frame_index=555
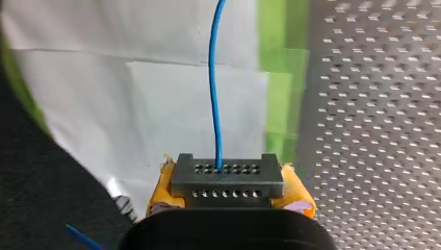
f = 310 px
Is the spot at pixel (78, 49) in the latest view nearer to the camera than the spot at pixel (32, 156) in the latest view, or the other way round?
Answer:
the spot at pixel (78, 49) in the latest view
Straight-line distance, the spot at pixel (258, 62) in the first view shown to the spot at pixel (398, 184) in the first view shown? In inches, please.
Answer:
roughly 9.0in
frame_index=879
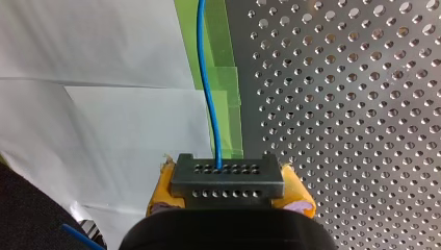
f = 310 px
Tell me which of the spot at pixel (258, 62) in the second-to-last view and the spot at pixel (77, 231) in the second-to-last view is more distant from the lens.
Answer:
the spot at pixel (77, 231) in the second-to-last view
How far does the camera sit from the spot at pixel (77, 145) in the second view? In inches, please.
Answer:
roughly 18.9in
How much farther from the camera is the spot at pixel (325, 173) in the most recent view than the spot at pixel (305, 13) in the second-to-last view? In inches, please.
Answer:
2.5in
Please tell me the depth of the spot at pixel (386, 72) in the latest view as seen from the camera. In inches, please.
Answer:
roughly 11.7in
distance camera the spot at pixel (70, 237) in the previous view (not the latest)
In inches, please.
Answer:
roughly 20.5in
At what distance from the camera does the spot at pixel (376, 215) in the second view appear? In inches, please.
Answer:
roughly 15.4in
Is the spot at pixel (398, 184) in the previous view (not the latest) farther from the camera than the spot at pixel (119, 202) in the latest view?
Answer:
no
